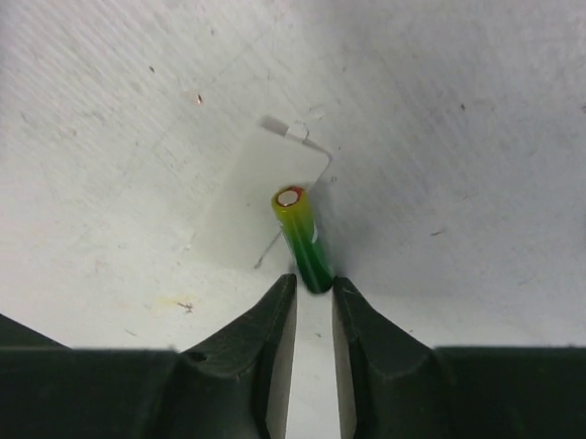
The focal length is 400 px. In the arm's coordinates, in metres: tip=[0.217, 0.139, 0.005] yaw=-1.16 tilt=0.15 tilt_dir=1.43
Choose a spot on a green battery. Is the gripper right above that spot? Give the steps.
Green battery: at (290, 205)
Going straight down, the gripper lands at: (313, 284)
Gap right in the image: about -0.005 m
Gap up in the image: about 0.043 m
Image right, in the arm's axes = (cos(yaw), sin(yaw)) = (cos(-1.16), sin(-1.16)) = (0.399, -0.917)
Image up, in the arm's axes = (-sin(yaw), cos(yaw)) = (0.917, 0.399)
Move = gap right * image right + gap up * image up = -0.005 * (0.399, -0.917) + 0.043 * (0.917, 0.399) = (0.037, 0.022) m
New position = tip + move = (0.217, 0.139) + (0.037, 0.022) = (0.254, 0.161) m
Distance to move = sqrt(0.037^2 + 0.022^2) = 0.043 m
Lined up (within 0.02 m)? 0.043 >= 0.02, so no
